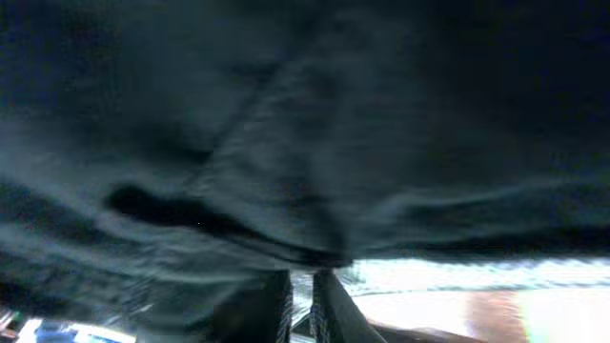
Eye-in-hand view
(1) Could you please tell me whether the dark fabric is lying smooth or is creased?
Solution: The dark fabric is creased, with visible folds across it.
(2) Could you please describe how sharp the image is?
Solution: Blurry and low in detail
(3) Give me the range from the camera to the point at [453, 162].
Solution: approx. 3.0 inches
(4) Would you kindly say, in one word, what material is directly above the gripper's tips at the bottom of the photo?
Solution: Fabric
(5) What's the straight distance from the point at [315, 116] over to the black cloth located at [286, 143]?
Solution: approx. 0.5 inches
